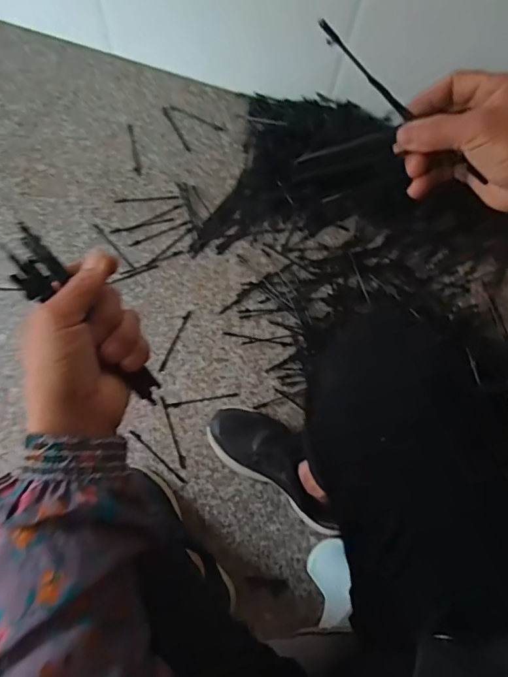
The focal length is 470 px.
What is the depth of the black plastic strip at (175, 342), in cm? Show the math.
Endpoints: (189, 310), (159, 373)
Physical size ≈ 11.8 cm
Apparent size = √((189 - 159)² + (373 - 310)²) = 70 px
Depth = focal length · physical size / apparent size = 470 · 11.8 / 70 = 79.2 cm
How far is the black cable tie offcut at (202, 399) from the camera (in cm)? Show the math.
Endpoints: (164, 406), (239, 394)
Physical size ≈ 12.3 cm
Apparent size = √((239 - 164)² + (406 - 394)²) = 76 px
Depth = focal length · physical size / apparent size = 470 · 12.3 / 76 = 76.1 cm
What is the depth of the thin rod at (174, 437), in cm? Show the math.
Endpoints: (162, 395), (185, 469)
Physical size ≈ 12.4 cm
Apparent size = √((185 - 162)² + (469 - 395)²) = 77 px
Depth = focal length · physical size / apparent size = 470 · 12.4 / 77 = 75.7 cm
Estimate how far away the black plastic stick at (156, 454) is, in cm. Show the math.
Endpoints: (130, 429), (186, 483)
Physical size ≈ 12.3 cm
Apparent size = √((186 - 130)² + (483 - 429)²) = 78 px
Depth = focal length · physical size / apparent size = 470 · 12.3 / 78 = 74.1 cm
